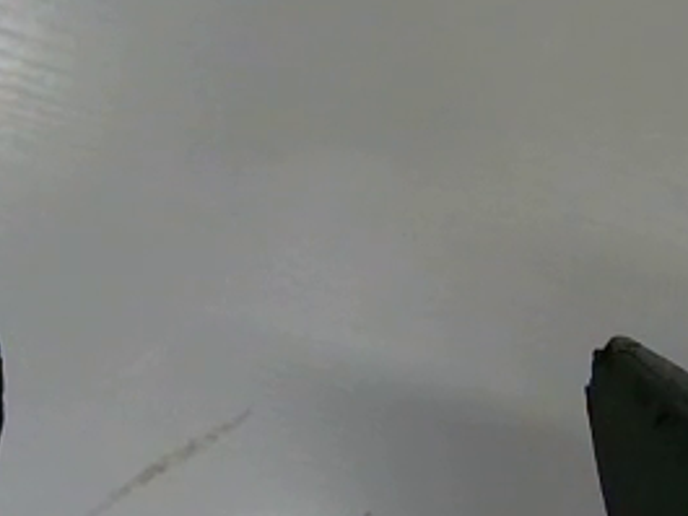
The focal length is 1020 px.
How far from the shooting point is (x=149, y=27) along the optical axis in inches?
10.93

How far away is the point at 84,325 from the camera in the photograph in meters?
0.283

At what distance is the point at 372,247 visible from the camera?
290 millimetres

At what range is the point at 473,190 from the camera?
29.2 cm

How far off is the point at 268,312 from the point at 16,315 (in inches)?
2.73

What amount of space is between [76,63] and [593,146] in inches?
5.81

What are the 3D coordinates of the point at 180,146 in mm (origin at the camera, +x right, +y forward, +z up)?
(-45, 281, 31)

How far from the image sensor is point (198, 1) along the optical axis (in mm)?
278

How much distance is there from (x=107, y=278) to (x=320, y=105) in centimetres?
7.6

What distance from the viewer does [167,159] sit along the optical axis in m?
0.281

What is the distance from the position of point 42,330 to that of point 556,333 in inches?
5.75

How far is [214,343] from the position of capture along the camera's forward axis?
287mm

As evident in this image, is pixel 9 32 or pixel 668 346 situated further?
pixel 668 346

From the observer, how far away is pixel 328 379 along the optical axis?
0.957ft

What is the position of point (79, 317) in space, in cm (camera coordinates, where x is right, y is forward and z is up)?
(-7.3, 28.2, -1.6)

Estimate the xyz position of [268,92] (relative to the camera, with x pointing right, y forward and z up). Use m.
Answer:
(-0.021, 0.283, 0.046)

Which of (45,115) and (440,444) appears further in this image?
(440,444)

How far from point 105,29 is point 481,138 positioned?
0.358 feet

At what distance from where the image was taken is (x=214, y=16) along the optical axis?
0.916ft

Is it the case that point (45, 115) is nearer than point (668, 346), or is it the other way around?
point (45, 115)
